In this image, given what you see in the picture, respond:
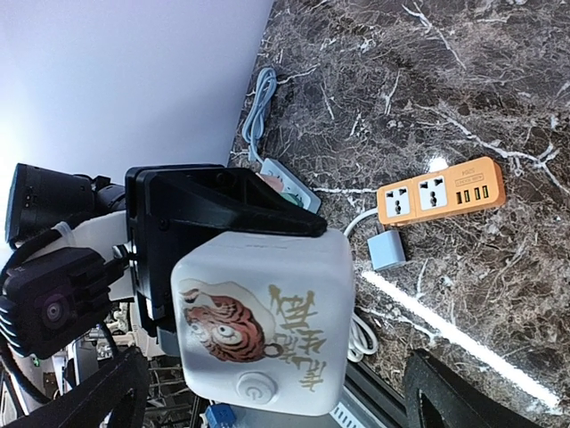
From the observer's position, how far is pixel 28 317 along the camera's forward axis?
0.278 ft

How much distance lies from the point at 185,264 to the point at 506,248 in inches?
12.66

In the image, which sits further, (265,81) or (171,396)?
(171,396)

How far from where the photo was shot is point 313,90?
0.549m

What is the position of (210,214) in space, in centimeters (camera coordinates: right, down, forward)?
(-2.8, 0.0, 12.6)

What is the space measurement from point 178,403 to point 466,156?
380.3 centimetres

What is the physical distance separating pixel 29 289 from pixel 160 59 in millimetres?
758

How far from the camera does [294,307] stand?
8.3cm

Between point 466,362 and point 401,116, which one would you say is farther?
point 401,116

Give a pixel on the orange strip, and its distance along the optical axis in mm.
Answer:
(441, 192), 304 mm

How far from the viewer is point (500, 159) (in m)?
0.271

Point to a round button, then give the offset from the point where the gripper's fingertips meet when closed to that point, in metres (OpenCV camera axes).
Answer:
(256,388), offset (-0.007, 0.005, -0.004)

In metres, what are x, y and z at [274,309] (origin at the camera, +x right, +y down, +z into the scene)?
(-0.001, 0.027, 0.085)

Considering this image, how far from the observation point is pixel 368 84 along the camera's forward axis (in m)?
0.437

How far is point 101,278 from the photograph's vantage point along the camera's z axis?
122mm

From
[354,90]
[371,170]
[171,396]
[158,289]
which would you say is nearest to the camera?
[158,289]

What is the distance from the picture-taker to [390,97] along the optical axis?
0.402 metres

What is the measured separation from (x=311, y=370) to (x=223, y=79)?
0.834 m

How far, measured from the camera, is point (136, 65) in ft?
2.141
